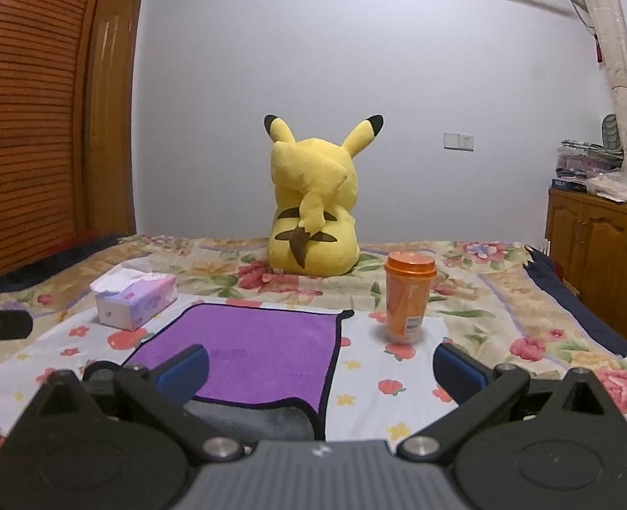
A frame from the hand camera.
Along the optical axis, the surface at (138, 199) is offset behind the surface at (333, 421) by 65.7 inches.
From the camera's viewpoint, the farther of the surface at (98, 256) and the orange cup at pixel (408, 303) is the surface at (98, 256).
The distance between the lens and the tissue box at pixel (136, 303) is 20.8 inches.
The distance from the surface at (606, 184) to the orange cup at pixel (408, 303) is 54.3 inches.
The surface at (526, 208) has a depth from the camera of 65.6 inches.
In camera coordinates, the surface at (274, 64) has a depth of 66.2 inches.
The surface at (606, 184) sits 42.8 inches from the camera.
